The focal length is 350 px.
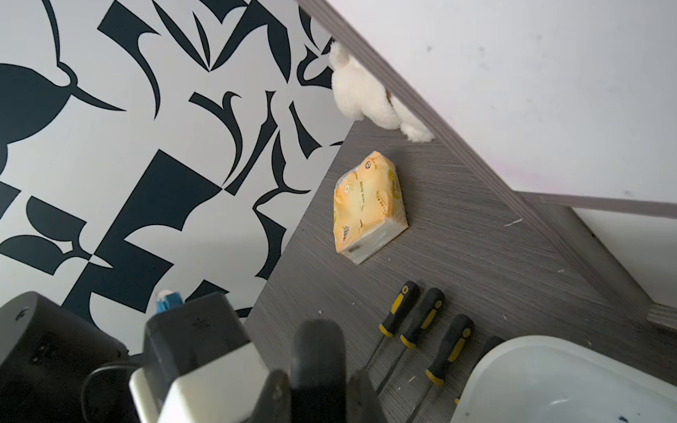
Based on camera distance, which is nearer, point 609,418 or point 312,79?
point 609,418

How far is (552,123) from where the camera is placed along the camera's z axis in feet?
0.33

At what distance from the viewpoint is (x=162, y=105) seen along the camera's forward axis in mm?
606

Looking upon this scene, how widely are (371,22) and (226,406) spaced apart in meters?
0.12

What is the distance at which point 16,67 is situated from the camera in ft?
1.66

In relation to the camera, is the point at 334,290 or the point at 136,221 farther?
the point at 136,221

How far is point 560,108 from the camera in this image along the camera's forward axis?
0.308 ft

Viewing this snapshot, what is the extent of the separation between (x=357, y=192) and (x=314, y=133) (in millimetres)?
292

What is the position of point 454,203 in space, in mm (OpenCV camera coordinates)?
(135, -10, 415)

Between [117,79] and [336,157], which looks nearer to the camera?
[117,79]

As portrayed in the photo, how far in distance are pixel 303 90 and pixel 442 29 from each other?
67.0cm

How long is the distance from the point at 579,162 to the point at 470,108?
0.118 ft

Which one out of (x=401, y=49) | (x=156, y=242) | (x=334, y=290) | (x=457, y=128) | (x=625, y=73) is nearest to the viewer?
(x=625, y=73)

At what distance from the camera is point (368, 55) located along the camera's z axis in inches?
4.53

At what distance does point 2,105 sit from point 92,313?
1.139 ft

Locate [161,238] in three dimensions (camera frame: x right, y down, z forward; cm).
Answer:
(-33.2, 4.6, 64.5)

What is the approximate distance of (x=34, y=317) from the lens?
16.5cm

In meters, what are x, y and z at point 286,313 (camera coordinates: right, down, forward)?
(-0.090, 0.159, 0.599)

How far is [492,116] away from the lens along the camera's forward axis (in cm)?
11.1

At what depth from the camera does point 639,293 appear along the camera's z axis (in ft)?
0.70

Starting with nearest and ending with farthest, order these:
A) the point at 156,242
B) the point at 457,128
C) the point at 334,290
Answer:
the point at 457,128, the point at 334,290, the point at 156,242

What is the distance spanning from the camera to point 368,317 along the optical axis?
1.456 ft

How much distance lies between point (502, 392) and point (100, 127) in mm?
653
